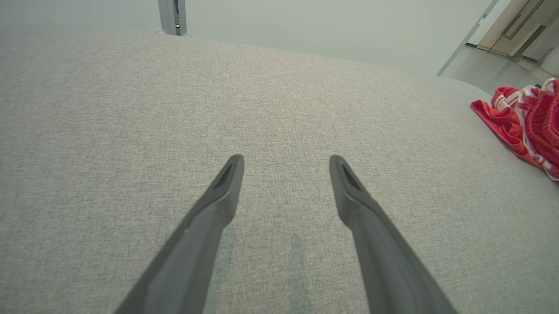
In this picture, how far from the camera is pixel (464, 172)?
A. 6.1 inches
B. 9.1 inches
B

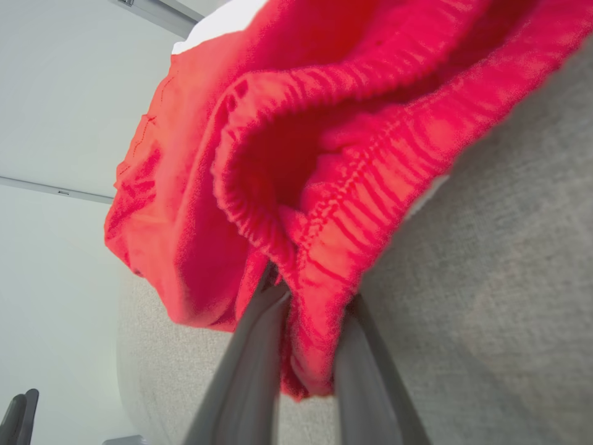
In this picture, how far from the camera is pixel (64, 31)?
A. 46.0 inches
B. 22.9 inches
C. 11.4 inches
B

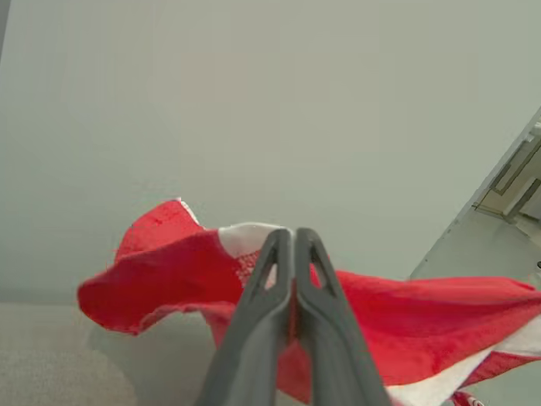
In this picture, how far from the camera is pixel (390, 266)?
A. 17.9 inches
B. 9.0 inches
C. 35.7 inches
C

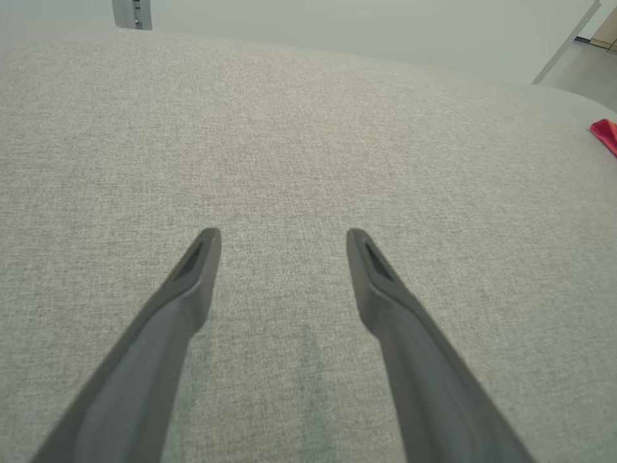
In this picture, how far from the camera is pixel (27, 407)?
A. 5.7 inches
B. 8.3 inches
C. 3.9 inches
C

